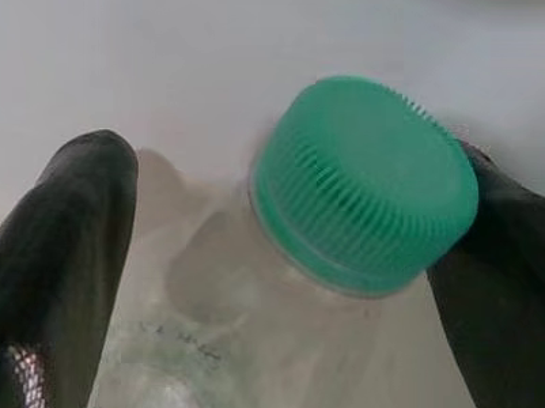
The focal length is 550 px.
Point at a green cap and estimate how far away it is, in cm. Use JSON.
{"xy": [363, 187], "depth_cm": 7.0}
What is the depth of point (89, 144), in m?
0.08
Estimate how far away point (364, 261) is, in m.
0.07
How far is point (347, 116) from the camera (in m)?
0.08
